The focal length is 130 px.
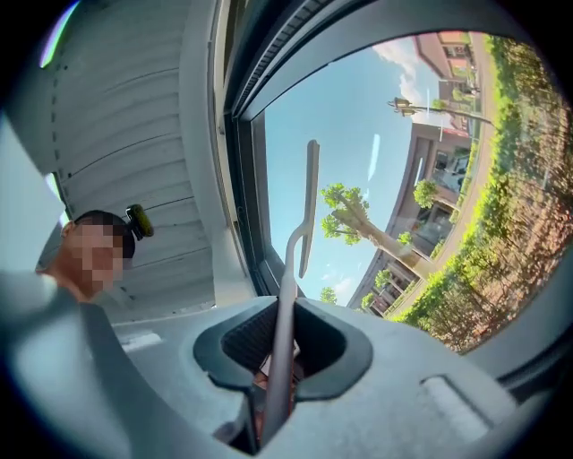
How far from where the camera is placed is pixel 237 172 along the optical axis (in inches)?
19.43

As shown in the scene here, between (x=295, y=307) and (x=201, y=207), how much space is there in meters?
1.476

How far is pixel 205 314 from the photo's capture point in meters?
0.065

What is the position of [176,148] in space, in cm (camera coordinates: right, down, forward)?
(-108.0, -79.2, 97.7)

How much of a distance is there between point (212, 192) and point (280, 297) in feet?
4.250

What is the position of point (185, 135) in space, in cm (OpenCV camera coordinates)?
(-89.6, -82.5, 87.7)

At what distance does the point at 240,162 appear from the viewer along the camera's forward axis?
0.468 m

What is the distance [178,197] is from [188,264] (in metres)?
0.931

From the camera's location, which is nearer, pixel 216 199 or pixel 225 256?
pixel 225 256

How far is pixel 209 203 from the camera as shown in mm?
1199

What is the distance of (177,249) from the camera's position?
1427 millimetres

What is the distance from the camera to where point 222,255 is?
0.953 metres

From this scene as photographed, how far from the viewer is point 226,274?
0.800 metres

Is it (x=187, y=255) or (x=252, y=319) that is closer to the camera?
(x=252, y=319)

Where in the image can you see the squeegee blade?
(310, 207)

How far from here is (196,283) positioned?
176.1 centimetres

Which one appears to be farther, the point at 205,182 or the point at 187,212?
the point at 187,212

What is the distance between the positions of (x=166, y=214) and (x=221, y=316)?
5.714ft
